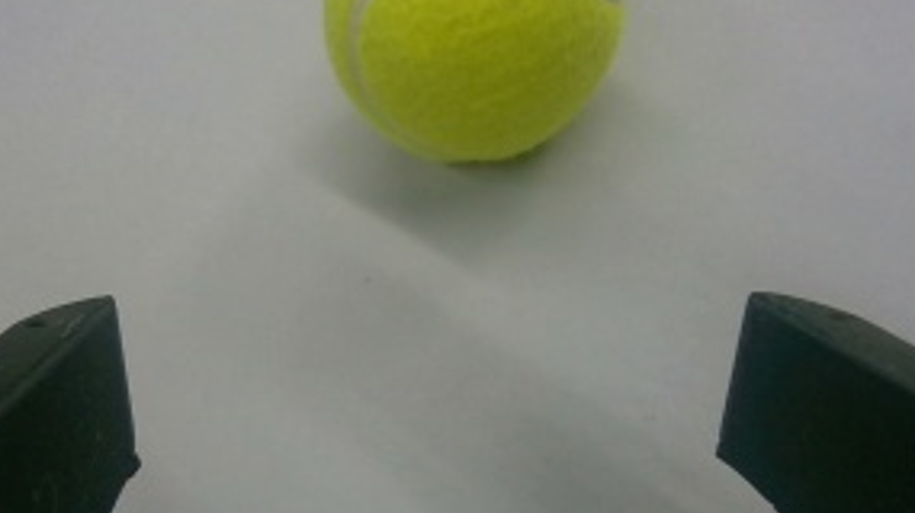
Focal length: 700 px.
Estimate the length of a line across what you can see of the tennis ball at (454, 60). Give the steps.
Actual size ≈ 5.9 cm
Opposite edges: (332, 60), (611, 60)
Size in pixels = 611 - 332 = 279 px
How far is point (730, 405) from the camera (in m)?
0.10
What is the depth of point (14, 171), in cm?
21.8
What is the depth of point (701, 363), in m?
0.14
